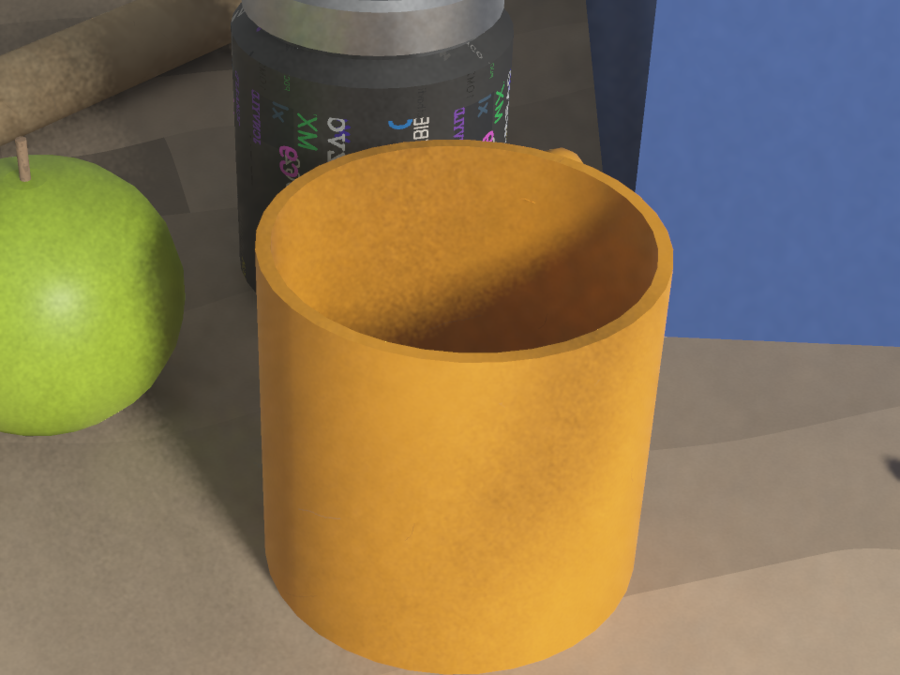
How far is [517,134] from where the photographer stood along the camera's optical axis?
1.796ft

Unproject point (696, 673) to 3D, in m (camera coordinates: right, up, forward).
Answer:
(0.051, -0.070, 0.359)

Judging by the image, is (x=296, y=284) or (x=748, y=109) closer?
(x=296, y=284)

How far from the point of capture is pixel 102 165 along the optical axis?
1.712ft

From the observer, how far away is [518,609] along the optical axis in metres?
0.349

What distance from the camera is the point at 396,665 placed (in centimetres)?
35.7

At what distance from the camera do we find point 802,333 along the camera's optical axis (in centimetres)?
45.7

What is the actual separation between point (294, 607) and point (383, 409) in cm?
6.8

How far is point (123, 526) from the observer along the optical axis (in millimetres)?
390

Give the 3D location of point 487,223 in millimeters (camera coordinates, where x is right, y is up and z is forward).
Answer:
(8, 25, 387)

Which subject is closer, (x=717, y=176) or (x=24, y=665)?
(x=24, y=665)

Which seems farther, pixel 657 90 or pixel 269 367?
pixel 657 90

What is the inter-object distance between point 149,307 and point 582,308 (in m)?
0.098

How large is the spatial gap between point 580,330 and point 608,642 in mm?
70

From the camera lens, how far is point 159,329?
1.301 feet

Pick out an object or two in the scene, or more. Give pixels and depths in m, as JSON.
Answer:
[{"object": "mug", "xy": [449, 449], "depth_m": 0.322}]

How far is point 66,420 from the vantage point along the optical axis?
0.394 meters

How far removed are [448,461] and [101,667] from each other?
89mm
